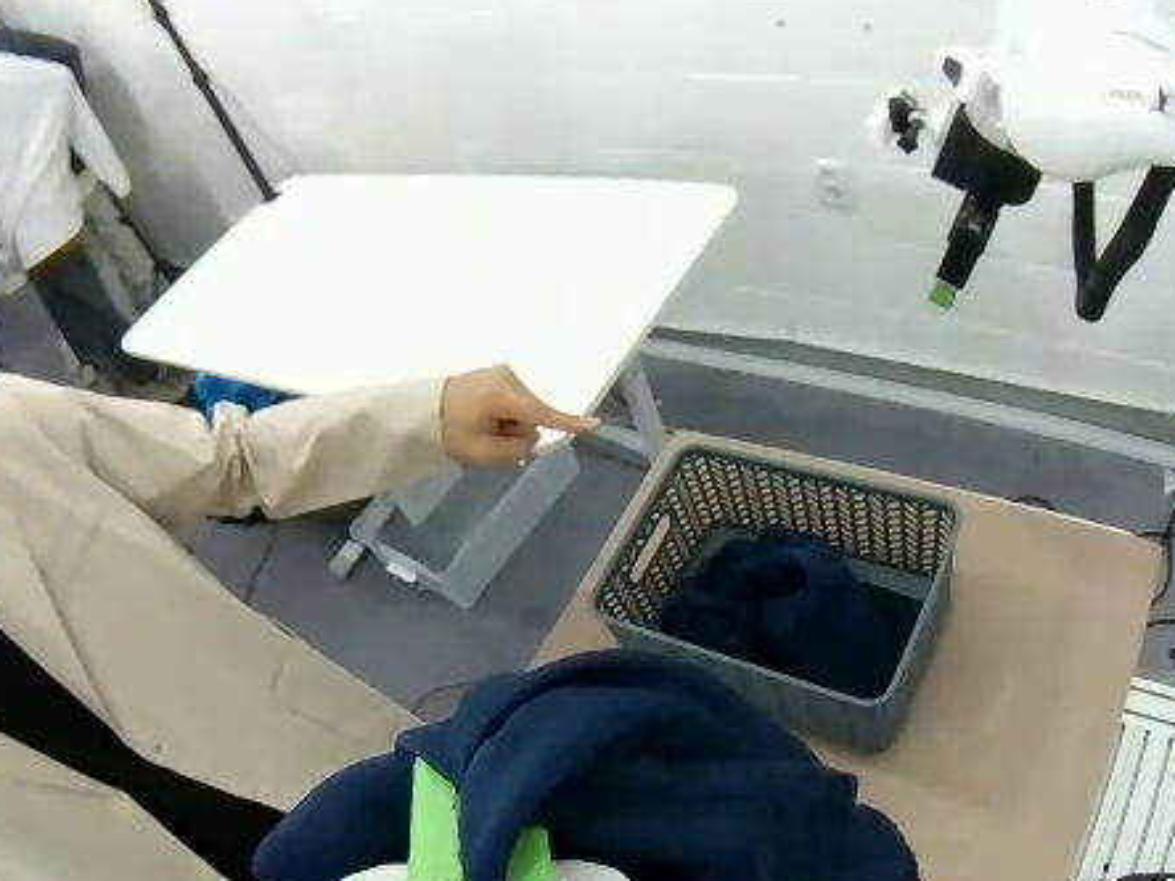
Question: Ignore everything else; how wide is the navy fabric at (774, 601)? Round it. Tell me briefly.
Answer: The navy fabric at (774, 601) is approximately 13 cm in width.

